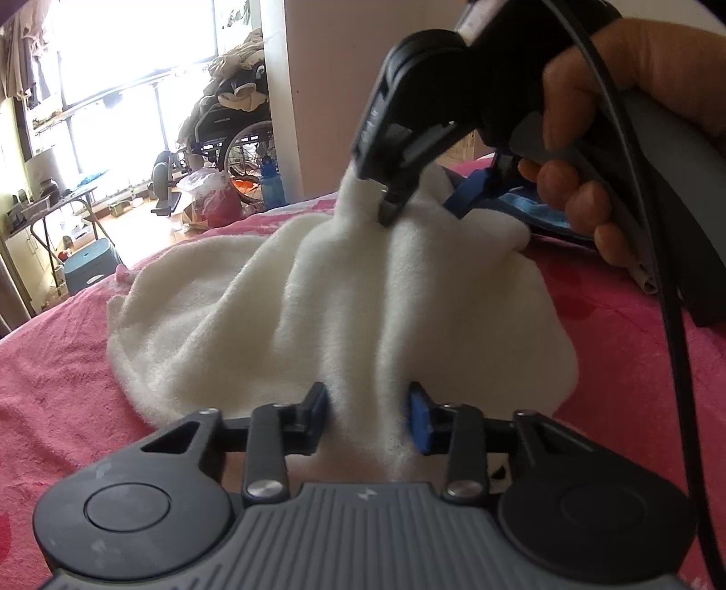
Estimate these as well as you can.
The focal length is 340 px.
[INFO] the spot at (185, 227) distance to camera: 171 cm
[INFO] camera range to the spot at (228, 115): 149 cm
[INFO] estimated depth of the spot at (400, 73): 11 cm
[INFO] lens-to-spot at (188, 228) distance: 170 cm
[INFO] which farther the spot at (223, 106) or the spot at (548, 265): the spot at (223, 106)
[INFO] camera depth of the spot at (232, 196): 164 cm
